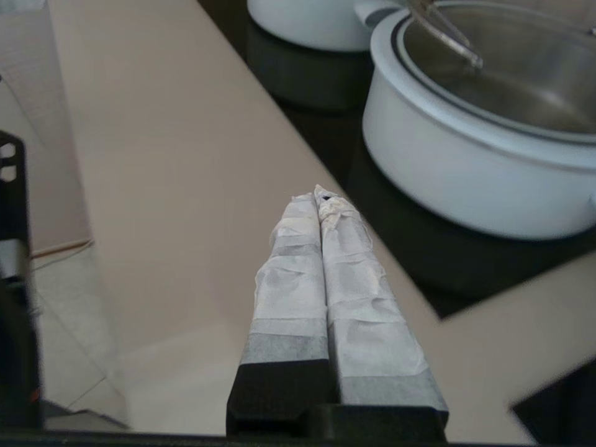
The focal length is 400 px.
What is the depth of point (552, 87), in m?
0.559
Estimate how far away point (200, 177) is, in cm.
46.2
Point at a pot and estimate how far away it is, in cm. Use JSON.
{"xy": [315, 23], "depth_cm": 64.9}
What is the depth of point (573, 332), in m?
0.351
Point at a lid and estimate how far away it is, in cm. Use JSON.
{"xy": [558, 87], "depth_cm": 55.4}
